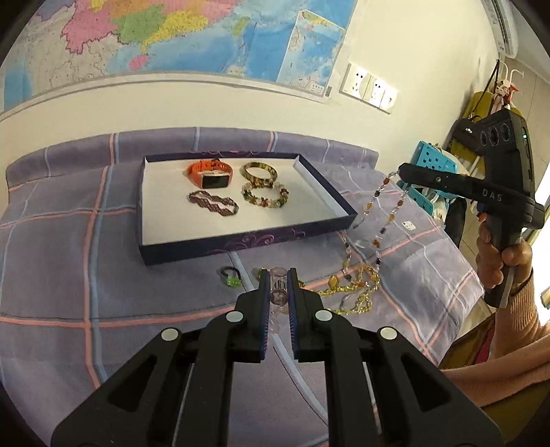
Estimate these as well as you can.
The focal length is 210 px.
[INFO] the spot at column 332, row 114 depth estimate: 19.2 inches
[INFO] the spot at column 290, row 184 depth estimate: 14.7 inches
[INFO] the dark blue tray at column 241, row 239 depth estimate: 8.8 inches
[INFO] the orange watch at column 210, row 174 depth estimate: 11.4 inches
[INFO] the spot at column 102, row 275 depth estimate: 6.0 inches
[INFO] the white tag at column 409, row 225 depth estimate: 15.8 inches
